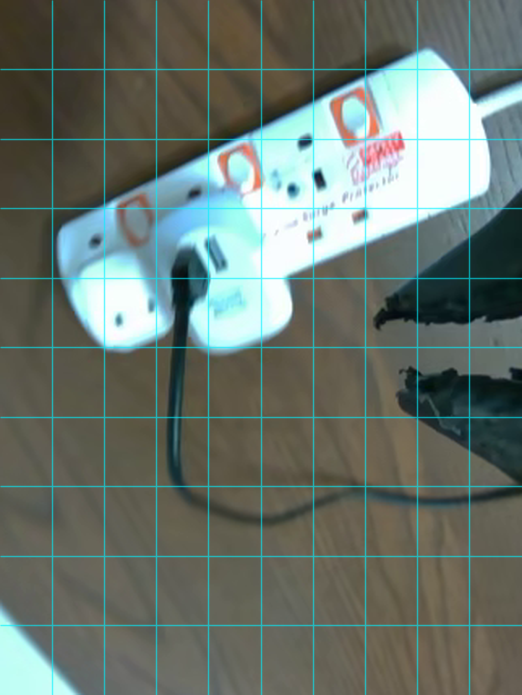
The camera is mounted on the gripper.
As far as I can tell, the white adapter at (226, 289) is 225 millimeters from the camera.
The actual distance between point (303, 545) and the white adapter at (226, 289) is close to 216 millimeters.
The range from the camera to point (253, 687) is 430 millimeters.
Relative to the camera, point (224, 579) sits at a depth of 376 millimeters.
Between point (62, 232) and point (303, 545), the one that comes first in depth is point (62, 232).
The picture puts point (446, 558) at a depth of 360 millimeters.
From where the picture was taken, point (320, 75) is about 242 millimeters away.
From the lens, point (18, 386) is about 314 millimeters away.
